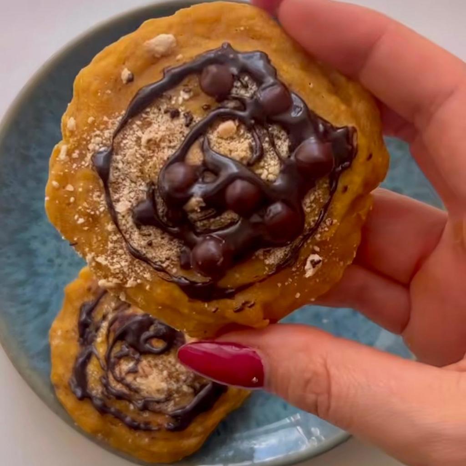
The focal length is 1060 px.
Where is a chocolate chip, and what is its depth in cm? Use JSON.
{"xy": [314, 158], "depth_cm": 27.6}
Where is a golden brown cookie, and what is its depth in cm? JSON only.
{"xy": [131, 377], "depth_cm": 35.9}
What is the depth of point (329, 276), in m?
0.30
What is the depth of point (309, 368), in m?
0.28
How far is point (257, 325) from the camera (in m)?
0.30
